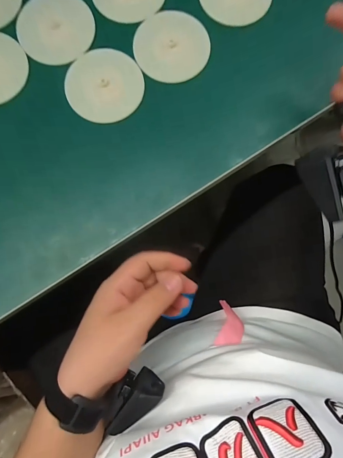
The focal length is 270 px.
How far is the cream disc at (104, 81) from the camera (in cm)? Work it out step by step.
Edge pixels: (64, 85), (144, 85)
True size: about 9.0 cm
Size in pixels = 144 - 64 = 80 px
Distance from the camera = focal length * true size / size in pixels = 270 * 9.0 / 80 = 30.4 cm
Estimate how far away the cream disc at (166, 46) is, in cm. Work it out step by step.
Edge pixels: (132, 47), (211, 48)
True size: about 9.1 cm
Size in pixels = sqrt((211 - 132)^2 + (48 - 47)^2) = 79 px
Distance from the camera = focal length * true size / size in pixels = 270 * 9.1 / 79 = 31.1 cm
